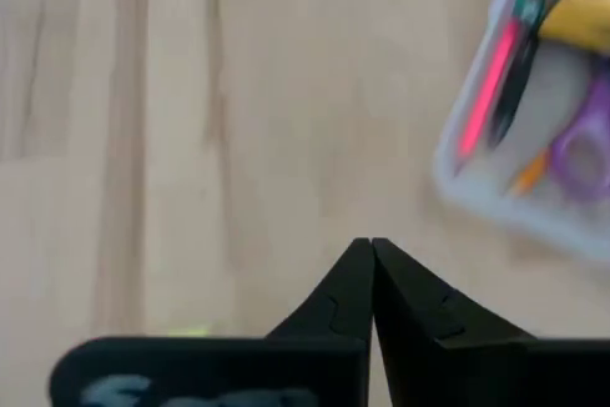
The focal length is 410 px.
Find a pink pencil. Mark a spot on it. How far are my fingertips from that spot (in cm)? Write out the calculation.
Where the fingertips would meet: at (368, 253), depth ≈ 10.9 cm
Pink pencil: at (484, 101), depth ≈ 22.1 cm
Forward = object depth - fingertip depth = 22.1 - 10.9 = 11.2 cm
Right of the fingertips ≈ 7.4 cm
Down from the fingertips ≈ -6.4 cm
Total distance = sqrt(forward^2 + right^2 + down^2) = sqrt(11.2^2 + 7.4^2 + (-6.4)^2) = 14.9 cm
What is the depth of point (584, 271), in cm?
19.8
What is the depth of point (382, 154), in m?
0.222
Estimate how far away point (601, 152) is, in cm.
20.8
